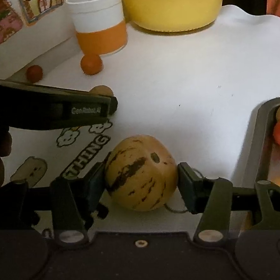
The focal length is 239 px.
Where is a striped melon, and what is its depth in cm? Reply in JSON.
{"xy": [141, 172], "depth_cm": 11.7}
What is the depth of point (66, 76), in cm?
32.4
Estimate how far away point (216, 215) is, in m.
0.067
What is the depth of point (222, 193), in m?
0.081
